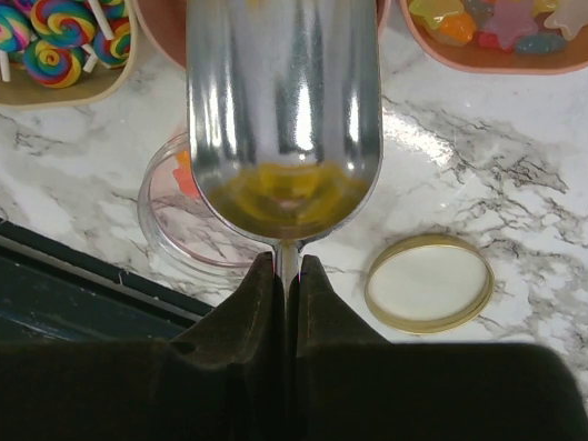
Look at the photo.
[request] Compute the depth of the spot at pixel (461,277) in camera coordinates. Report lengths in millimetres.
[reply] That's 297 millimetres.
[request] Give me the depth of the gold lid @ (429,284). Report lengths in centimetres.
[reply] Depth: 30.4 centimetres.
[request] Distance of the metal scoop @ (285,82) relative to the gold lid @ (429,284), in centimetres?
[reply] That's roughly 22.3 centimetres.
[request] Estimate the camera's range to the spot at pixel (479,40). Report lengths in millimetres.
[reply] Roughly 185 millimetres from the viewpoint.
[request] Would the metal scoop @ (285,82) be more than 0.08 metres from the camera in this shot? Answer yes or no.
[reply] yes
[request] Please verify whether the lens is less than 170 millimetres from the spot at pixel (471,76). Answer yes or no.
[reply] no
